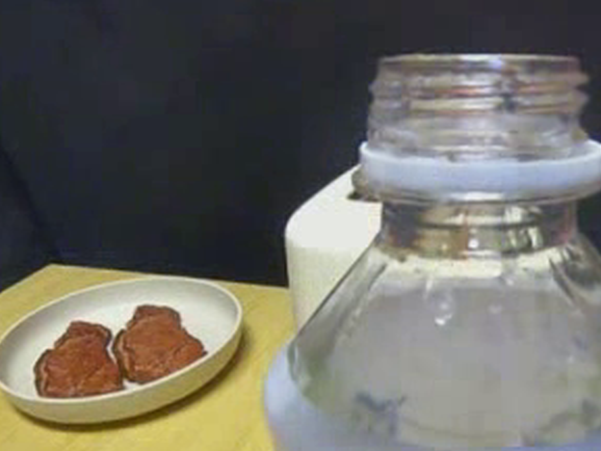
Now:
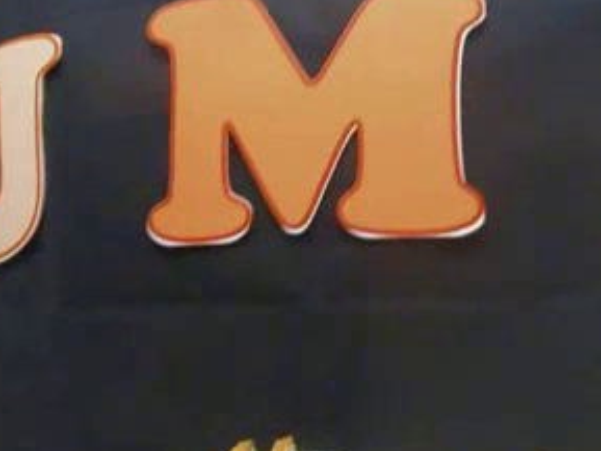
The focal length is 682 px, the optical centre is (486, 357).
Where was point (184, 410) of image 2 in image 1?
[345, 112]
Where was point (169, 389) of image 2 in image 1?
[330, 83]
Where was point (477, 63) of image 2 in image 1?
out of view
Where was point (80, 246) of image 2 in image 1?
out of view
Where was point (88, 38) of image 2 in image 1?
out of view
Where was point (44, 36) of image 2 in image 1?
out of view
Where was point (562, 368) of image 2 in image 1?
out of view
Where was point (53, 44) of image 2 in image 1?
out of view
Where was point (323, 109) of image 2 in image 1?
out of view
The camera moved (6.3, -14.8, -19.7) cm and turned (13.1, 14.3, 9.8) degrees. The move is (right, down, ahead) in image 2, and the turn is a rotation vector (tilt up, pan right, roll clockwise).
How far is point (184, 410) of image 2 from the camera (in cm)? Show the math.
Same point in image 1: (345, 112)
Lens distortion: too large to triangulate
Estimated depth ≈ 70.7 cm
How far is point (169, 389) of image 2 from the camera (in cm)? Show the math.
Same point in image 1: (330, 83)
Lens distortion: too large to triangulate
Estimated depth ≈ 70.0 cm
